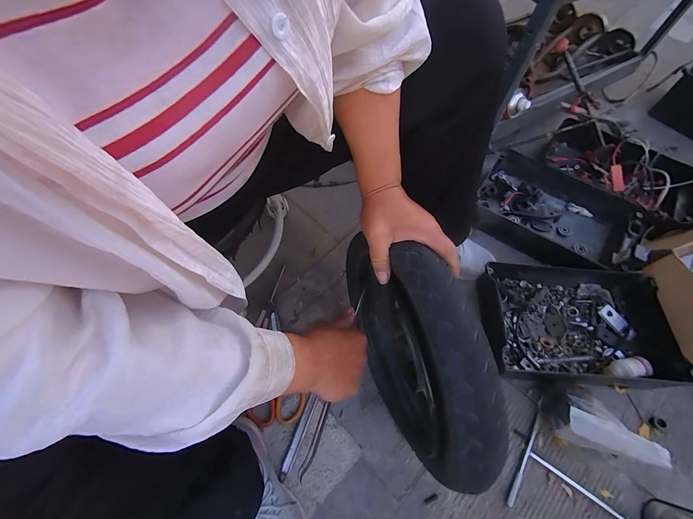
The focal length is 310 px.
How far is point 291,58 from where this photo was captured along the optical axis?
0.643ft

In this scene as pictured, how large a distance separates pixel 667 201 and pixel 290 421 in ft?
3.375

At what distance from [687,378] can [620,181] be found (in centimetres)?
49.8

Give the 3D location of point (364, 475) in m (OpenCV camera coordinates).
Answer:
(0.030, 0.362, 0.520)

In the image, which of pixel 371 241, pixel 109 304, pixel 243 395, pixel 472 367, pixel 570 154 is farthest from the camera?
pixel 570 154

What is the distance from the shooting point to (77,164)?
12.7 cm

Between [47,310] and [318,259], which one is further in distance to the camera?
[318,259]

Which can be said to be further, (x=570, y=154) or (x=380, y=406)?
(x=570, y=154)

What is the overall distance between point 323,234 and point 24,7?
62.7 cm

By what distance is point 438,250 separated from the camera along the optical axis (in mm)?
331

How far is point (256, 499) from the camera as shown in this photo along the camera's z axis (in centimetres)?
40.8

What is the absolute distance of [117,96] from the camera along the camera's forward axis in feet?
0.500

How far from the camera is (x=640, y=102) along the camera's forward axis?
3.415 feet

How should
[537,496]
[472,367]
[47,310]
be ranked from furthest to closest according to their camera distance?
[537,496] > [472,367] > [47,310]

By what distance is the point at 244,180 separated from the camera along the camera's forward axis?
32.4 centimetres

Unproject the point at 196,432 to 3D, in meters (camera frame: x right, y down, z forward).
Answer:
(-0.114, 0.131, 0.235)

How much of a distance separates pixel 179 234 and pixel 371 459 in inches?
20.32

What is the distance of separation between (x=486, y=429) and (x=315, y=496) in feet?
1.216

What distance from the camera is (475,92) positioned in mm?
372

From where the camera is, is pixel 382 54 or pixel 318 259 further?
pixel 318 259

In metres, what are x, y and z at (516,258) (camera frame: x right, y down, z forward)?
(0.399, -0.002, 0.730)

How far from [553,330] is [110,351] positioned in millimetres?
739

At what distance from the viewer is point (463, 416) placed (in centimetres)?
28.0
